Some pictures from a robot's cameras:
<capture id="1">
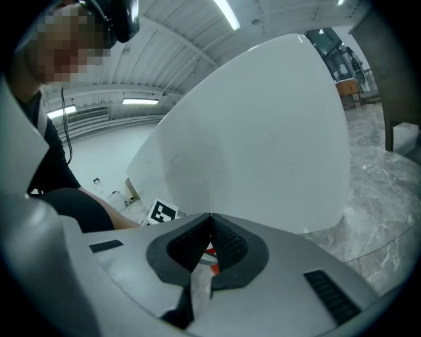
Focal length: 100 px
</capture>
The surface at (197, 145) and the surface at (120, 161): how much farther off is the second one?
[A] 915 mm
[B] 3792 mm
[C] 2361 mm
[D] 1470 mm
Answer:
[C]
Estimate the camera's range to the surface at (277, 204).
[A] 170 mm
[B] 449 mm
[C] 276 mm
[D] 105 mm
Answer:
[C]
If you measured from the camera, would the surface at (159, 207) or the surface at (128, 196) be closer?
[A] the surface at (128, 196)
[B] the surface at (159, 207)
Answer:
[B]
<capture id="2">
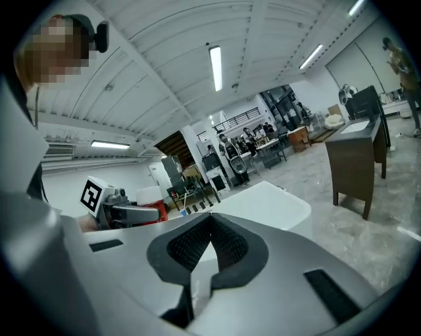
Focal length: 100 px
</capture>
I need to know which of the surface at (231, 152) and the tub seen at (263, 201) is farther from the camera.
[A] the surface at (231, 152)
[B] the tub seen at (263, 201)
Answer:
[A]
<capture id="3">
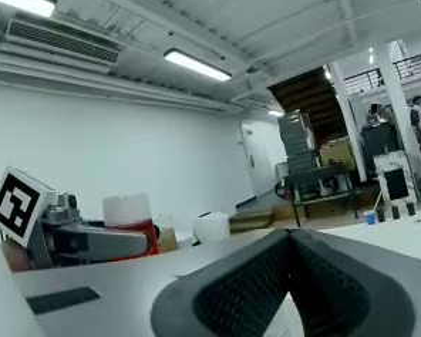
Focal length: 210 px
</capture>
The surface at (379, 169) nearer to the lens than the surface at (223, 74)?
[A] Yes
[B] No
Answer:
[A]
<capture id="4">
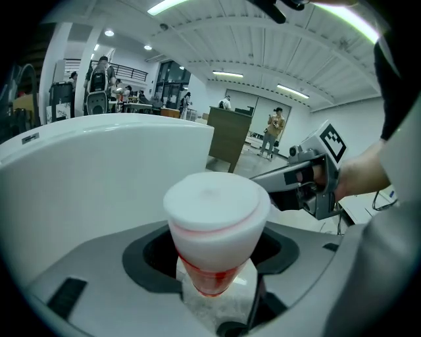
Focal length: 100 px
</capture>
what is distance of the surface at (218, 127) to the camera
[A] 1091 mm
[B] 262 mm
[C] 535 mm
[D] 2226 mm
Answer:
[A]
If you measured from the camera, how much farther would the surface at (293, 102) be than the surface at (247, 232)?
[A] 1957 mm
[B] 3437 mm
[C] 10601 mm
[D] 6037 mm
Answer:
[B]
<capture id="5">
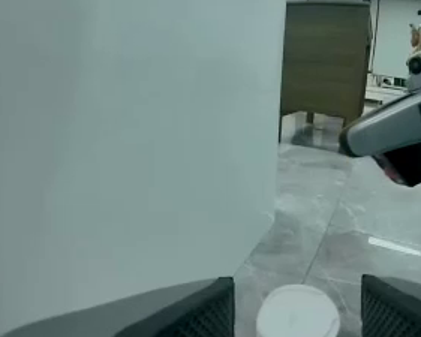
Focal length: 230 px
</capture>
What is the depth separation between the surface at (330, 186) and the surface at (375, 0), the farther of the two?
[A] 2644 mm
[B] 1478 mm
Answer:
[A]
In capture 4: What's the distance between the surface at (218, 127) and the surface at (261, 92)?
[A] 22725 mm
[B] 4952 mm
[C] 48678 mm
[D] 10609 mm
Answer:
[B]
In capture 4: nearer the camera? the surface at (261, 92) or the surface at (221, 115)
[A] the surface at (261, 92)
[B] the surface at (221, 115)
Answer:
[B]
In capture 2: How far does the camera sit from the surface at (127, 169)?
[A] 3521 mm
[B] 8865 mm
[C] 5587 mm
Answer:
[A]
